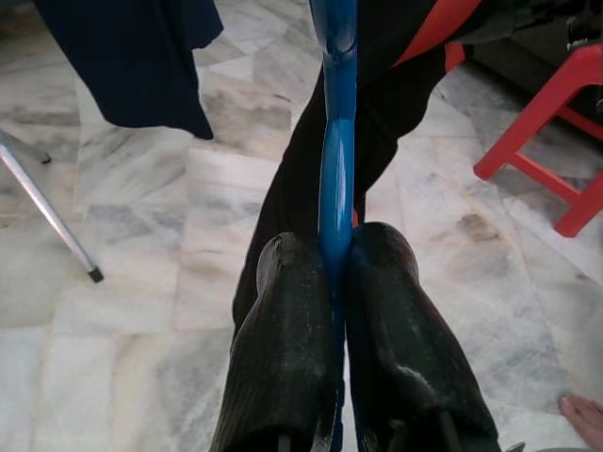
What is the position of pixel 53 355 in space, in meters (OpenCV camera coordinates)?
(-0.565, 0.290, 0.844)

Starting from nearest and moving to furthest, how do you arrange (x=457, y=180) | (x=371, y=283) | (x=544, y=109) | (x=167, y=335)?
(x=371, y=283)
(x=167, y=335)
(x=544, y=109)
(x=457, y=180)

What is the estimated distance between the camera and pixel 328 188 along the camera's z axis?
0.094 metres

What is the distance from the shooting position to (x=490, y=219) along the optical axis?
114.8 centimetres

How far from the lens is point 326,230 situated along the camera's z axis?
0.091 meters

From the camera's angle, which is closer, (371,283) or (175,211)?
(371,283)

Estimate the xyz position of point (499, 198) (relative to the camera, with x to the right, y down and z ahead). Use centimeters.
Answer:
(60.1, -8.4, 119.7)

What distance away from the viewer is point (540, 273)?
3.500 ft

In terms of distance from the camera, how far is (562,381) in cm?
91.5

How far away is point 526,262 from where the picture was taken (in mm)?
1081

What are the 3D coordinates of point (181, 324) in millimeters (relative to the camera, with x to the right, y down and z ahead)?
(-298, 235, 902)

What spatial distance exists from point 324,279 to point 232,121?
4.181ft

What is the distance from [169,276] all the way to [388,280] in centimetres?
97.2

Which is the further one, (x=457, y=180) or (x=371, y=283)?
(x=457, y=180)

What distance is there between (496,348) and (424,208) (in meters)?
0.426

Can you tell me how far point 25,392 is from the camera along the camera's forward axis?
0.802 metres

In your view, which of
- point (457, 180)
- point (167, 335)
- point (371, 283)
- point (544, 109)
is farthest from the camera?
point (457, 180)

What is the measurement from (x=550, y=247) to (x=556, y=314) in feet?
0.697

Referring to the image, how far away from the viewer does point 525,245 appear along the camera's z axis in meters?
1.112

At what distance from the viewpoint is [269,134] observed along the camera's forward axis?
4.124 feet

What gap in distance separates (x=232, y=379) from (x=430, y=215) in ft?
3.747

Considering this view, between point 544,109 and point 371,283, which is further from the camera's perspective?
point 544,109

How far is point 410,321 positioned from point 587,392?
1133 mm
